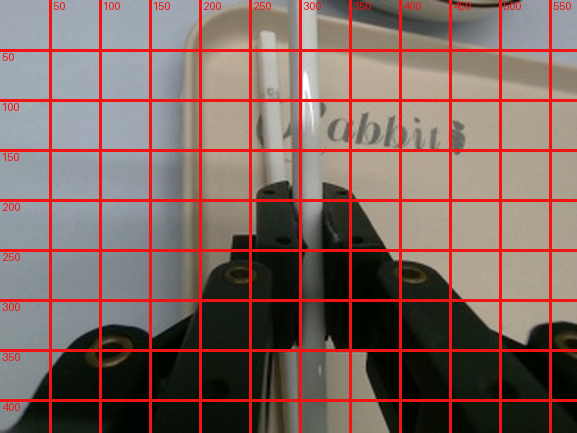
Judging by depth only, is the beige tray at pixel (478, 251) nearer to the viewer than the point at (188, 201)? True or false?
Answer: false
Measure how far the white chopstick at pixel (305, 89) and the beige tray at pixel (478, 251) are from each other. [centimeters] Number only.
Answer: 10.6
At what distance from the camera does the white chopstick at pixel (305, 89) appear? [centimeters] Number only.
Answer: 10.0
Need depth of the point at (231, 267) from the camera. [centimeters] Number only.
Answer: 7.5
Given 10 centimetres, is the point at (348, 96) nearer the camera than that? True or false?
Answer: false
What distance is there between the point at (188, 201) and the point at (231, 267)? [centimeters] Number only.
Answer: 4.6
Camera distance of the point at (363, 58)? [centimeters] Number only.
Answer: 18.4
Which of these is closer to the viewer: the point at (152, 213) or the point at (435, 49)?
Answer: point at (152, 213)
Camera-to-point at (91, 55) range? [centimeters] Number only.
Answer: 14.3
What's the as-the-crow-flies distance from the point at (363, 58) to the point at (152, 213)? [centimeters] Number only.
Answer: 12.2
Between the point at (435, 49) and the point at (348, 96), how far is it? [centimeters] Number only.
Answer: 5.7
